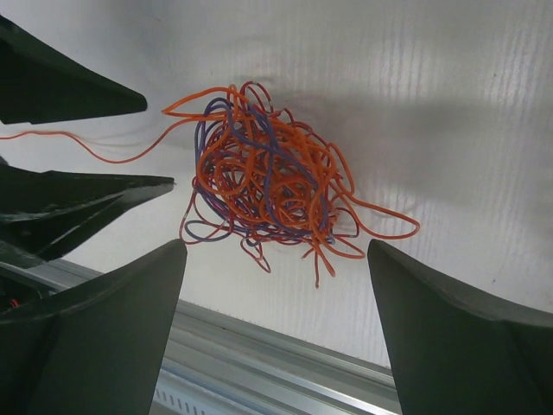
- How far is the wad at (263, 181) from me, looking through this camera?
A. 17.0cm
B. 9.2cm
- A
- Tell me the distance between the aluminium rail at (284, 346) and the wad at (263, 181).
A. 16.3cm
B. 8.5cm
- A
- How far would I have to move to get from the spot at (153, 256) to the spot at (68, 399) in a straight line?
A. 5.4cm
B. 2.6cm
- A
- Given the aluminium rail at (284, 346) and the spot at (416, 91), return the one farther from the camera.
A. the aluminium rail at (284, 346)
B. the spot at (416, 91)
- A
- Along the optical axis, what's the offset from the spot at (153, 256) to the spot at (213, 218)?
A. 13.5cm
B. 9.3cm
- A
- Looking at this photo, what's the depth of the spot at (366, 284)?
A. 10.2cm
B. 21.8cm
- B
- How far is the spot at (416, 91) located from the spot at (366, 284)?
A. 24.3cm
B. 11.9cm
- B
